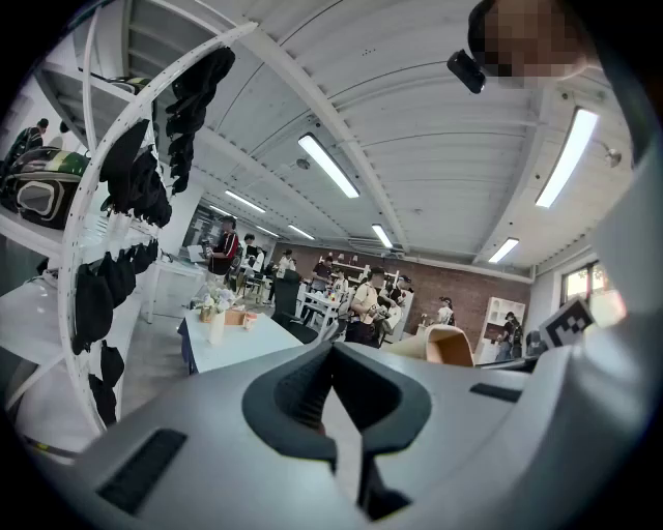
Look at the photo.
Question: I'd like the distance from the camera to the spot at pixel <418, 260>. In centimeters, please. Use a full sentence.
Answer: The camera is separated from the spot at pixel <418, 260> by 438.5 cm.

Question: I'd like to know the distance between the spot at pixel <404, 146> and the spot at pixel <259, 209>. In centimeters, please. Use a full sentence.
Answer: The actual distance between the spot at pixel <404, 146> and the spot at pixel <259, 209> is close to 398.9 cm.

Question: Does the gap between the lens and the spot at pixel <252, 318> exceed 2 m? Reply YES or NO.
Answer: NO

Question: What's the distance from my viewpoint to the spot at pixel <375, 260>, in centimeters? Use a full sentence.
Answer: The camera is separated from the spot at pixel <375, 260> by 510.5 cm.

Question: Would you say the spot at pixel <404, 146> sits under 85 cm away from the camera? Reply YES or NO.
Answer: NO

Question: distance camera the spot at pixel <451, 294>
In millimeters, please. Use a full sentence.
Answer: In camera coordinates, the spot at pixel <451, 294> has a depth of 3764 mm.

